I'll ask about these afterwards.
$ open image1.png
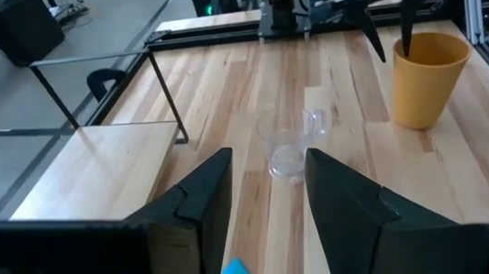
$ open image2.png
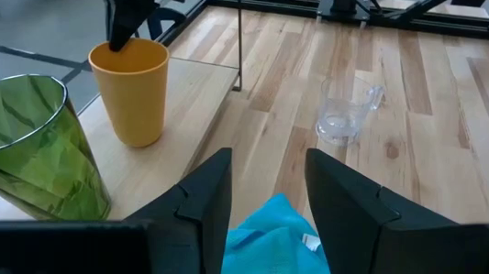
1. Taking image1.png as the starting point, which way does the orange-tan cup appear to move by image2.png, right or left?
left
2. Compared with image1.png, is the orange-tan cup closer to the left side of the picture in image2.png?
yes
